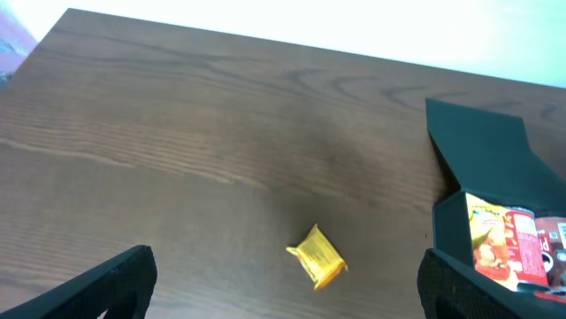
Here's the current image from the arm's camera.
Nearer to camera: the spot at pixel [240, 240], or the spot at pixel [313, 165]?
Between the spot at pixel [240, 240] and the spot at pixel [313, 165], the lens is nearest to the spot at pixel [240, 240].
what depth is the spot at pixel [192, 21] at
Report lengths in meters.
From the viewpoint of this photo, the spot at pixel [192, 21] is 0.628 m away.
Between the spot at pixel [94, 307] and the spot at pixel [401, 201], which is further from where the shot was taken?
Of the spot at pixel [401, 201] and the spot at pixel [94, 307], the camera is farther from the spot at pixel [401, 201].
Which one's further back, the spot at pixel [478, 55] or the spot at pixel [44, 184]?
Of the two, the spot at pixel [478, 55] and the spot at pixel [44, 184], the farther is the spot at pixel [478, 55].
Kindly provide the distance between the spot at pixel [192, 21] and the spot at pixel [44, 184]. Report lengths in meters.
The Euclidean distance from the spot at pixel [192, 21] to the spot at pixel [44, 184] measures 0.425 m.
